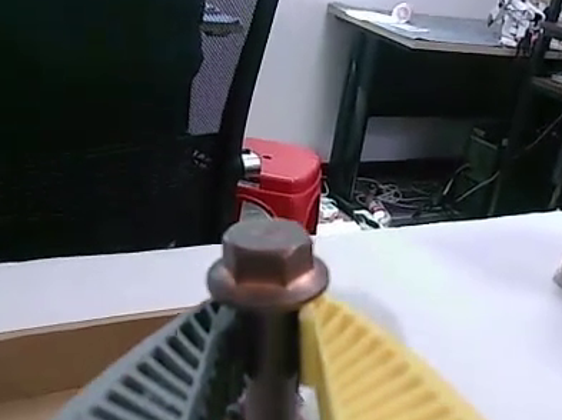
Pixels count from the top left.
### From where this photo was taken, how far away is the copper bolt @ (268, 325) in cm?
~11.3 centimetres

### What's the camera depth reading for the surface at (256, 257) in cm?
~11.0 centimetres

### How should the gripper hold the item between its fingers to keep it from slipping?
Grip the shank firmly, keeping it upright

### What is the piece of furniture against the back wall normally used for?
Working at and putting things on

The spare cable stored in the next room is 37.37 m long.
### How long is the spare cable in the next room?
37.37 m

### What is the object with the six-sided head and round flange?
It is a copper-coloured flanged hex bolt.

